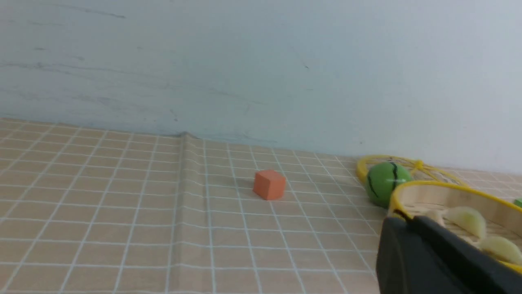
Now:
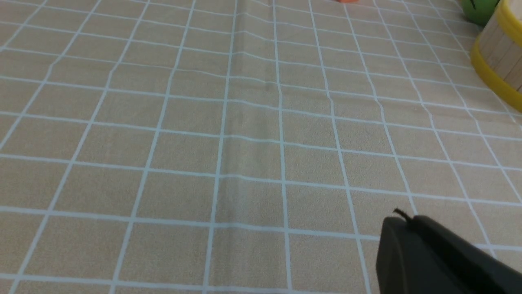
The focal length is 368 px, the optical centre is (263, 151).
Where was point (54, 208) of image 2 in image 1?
out of view
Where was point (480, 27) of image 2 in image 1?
[386, 210]
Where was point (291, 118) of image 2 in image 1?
out of view
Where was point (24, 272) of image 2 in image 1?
out of view
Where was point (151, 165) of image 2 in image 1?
out of view
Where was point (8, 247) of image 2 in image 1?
out of view
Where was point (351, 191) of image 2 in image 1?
out of view
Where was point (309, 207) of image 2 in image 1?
out of view
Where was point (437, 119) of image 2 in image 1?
out of view
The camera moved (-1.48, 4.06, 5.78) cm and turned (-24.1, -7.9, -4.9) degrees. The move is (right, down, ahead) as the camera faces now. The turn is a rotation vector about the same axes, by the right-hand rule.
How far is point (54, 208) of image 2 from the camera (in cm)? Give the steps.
In image 1: out of view, so can't triangulate
Depth by eye ≈ 22.3 cm
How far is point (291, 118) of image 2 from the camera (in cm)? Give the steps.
In image 1: out of view, so can't triangulate
Depth by eye ≈ 32.3 cm
